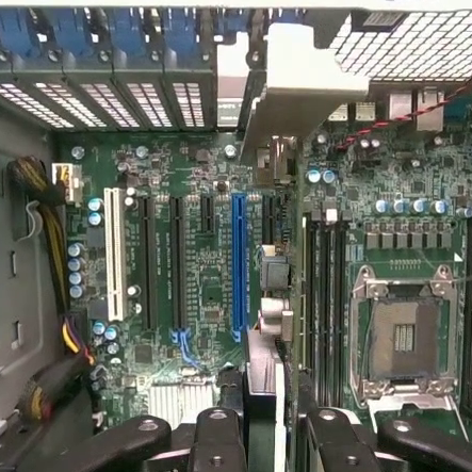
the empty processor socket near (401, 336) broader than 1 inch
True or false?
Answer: True
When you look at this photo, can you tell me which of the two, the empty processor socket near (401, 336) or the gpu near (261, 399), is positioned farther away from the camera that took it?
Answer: The empty processor socket.
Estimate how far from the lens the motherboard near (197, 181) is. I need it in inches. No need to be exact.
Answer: 11 inches, roughly.
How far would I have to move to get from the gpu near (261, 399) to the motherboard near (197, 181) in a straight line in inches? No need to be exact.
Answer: 7 inches
